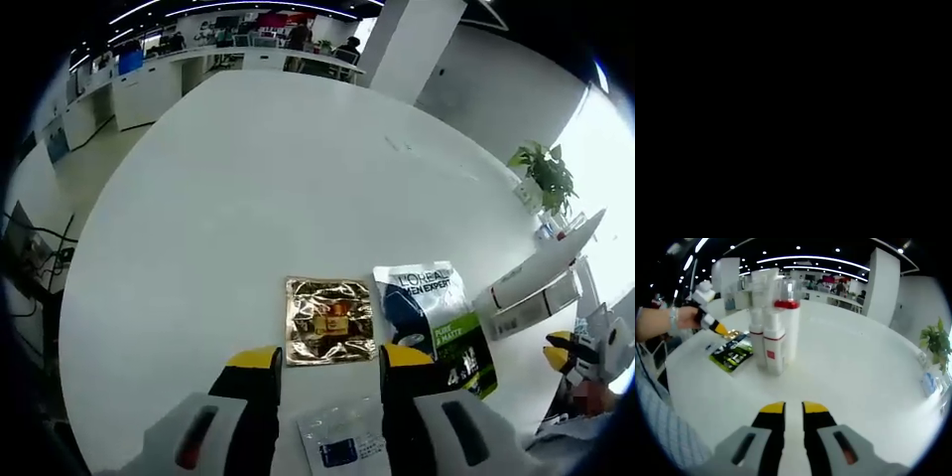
Say which is nearer to the lens: the gold packet at [735, 334] or the green sachet at [732, 353].
a: the green sachet b: the gold packet
a

Of pixel [862, 377] and pixel [799, 341], which is a longer way from the camera?
a: pixel [862, 377] b: pixel [799, 341]
b

Tell me how far it is between the gold packet at [735, 334] and the green sachet at [732, 353].
a: 11.9cm b: 42.7cm c: 22.6cm
a

How far is pixel [764, 297] from where the picture was taken?
a: 31.8cm b: 46.5cm c: 14.8cm d: 21.7cm
c

What is the true 3D distance from pixel [742, 326] to pixel [838, 429]?
a: 43.1cm b: 81.1cm
a

distance from pixel [799, 341] to pixel [847, 377]?
a: 16.8cm b: 33.9cm c: 68.2cm d: 137.3cm
a

